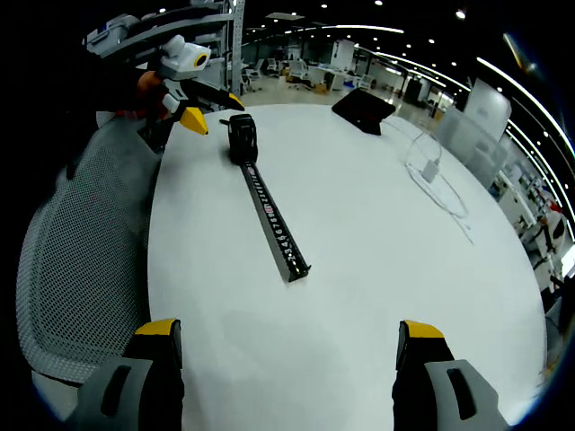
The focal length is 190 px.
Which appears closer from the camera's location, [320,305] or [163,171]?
[320,305]

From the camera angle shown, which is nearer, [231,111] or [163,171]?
[163,171]

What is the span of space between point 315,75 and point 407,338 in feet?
15.04

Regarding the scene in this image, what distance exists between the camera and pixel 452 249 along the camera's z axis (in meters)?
0.27

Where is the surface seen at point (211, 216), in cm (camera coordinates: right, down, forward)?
(-10.8, -1.7, 25.2)

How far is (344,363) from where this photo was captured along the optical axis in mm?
158

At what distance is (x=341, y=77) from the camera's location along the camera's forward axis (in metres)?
3.05

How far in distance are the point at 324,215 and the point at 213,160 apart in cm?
23.7

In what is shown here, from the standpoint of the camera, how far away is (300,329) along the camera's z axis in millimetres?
178

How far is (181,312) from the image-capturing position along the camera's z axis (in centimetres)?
17.1

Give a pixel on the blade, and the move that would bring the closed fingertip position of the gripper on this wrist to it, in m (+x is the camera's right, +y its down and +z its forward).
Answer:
[274, 220], offset (-0.023, -0.072, 0.121)

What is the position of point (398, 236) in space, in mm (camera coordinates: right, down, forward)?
(175, 12, 268)

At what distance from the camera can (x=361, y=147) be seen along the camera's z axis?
430 millimetres

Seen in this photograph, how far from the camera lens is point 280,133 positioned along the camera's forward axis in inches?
16.65

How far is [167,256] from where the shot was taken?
0.21 m

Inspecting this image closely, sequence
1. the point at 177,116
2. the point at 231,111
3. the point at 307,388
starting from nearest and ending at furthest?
1. the point at 307,388
2. the point at 177,116
3. the point at 231,111

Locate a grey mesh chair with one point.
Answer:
(82, 243)

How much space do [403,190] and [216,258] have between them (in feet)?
1.22

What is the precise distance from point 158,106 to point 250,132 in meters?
0.17
